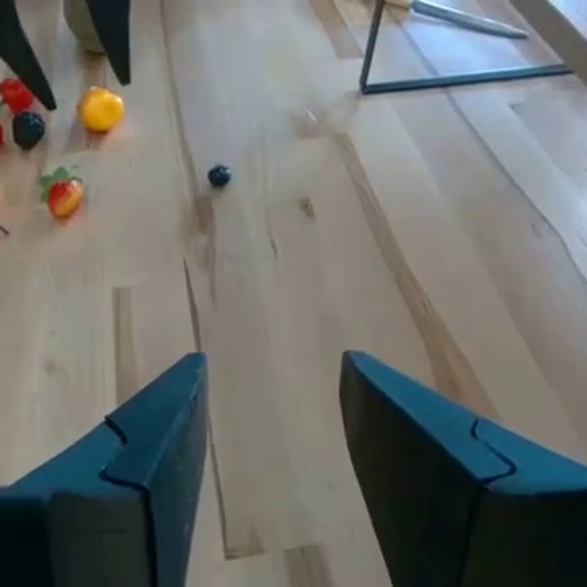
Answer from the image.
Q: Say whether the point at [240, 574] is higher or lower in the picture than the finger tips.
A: lower
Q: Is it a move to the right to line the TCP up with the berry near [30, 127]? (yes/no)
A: no
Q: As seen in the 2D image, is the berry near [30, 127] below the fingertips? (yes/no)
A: no
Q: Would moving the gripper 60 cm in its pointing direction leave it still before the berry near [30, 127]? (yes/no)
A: no
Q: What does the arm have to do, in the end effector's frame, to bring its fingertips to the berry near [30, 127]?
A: 15.7 cm left, 3.1 cm up, 30.0 cm forward
